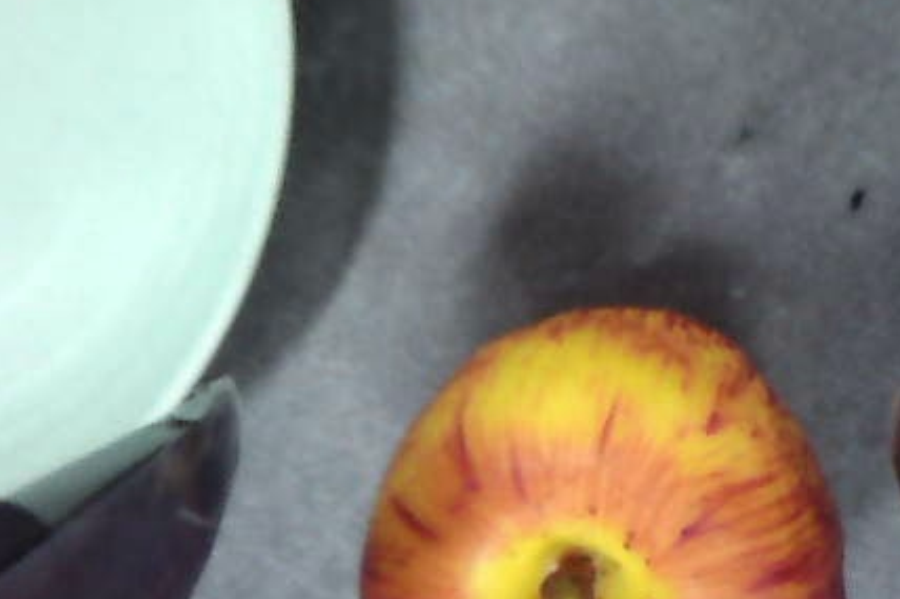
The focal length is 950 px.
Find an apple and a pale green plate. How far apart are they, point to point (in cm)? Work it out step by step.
Apple: pixel (608, 497), depth: about 12.0 cm
Pale green plate: pixel (89, 62), depth: about 18.7 cm
Difference across the image: about 12.0 cm
Depth difference = 18.7 - 12.0 = 6.7 cm
Distance = sqrt(difference across the image^2 + depth difference^2) = sqrt(12.0^2 + 6.7^2) = 13.7 cm
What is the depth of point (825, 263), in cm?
18.2
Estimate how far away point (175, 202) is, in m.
0.18
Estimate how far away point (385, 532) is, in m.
0.13
